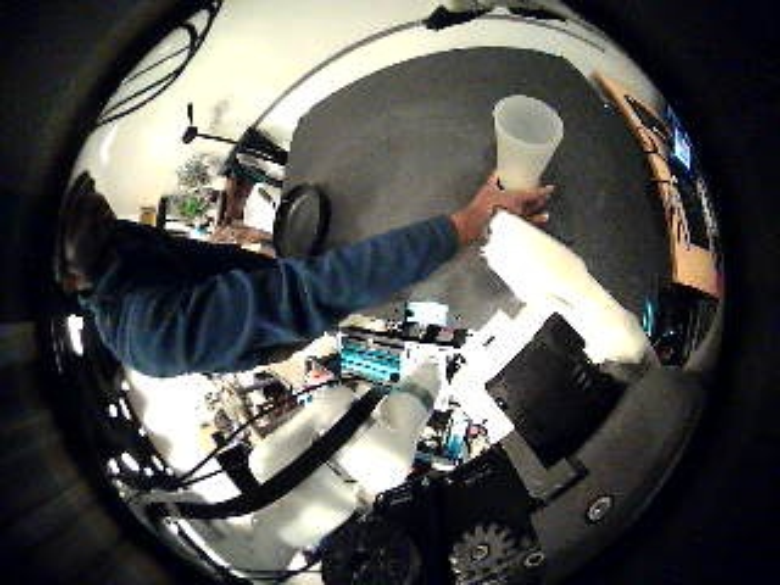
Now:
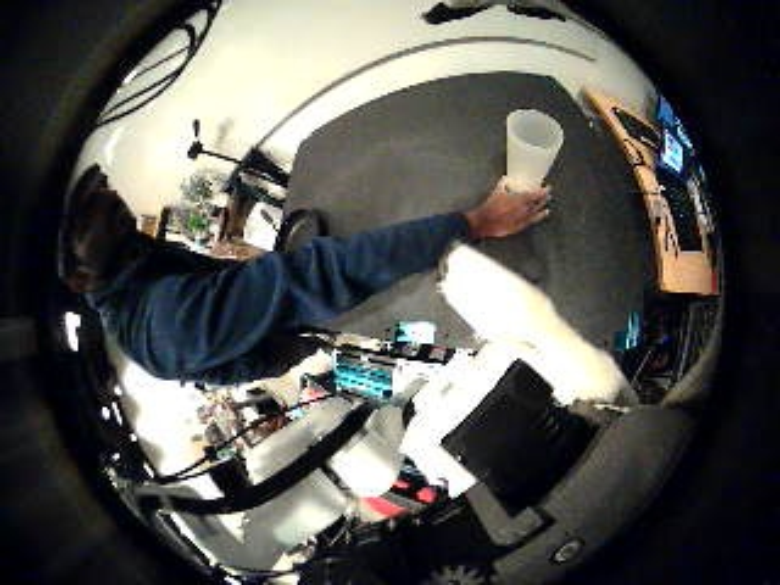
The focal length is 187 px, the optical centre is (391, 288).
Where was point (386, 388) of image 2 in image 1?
[393, 372]
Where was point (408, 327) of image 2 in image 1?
[417, 308]
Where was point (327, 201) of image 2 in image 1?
[328, 176]
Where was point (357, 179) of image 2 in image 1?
[359, 152]
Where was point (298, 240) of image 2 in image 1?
[298, 218]
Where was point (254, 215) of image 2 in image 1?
[253, 197]
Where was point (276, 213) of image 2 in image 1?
[275, 192]
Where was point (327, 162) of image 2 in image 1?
[327, 137]
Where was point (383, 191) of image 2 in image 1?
[389, 164]
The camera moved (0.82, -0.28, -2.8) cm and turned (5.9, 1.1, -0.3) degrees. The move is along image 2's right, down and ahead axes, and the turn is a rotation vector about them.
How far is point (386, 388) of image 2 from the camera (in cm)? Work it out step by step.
In image 1: (393, 372)
Lens distortion: too large to triangulate
Depth by eye: about 51.5 cm
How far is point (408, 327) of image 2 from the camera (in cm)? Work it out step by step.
In image 1: (417, 308)
Lens distortion: small
Without the rotation = (417, 308) rotated by (-5.9, -1.1, 0.3) degrees = (414, 328)
Shift in x = 414 - 408 = 6 px, too small to triangulate
Depth by eye: about 43.4 cm
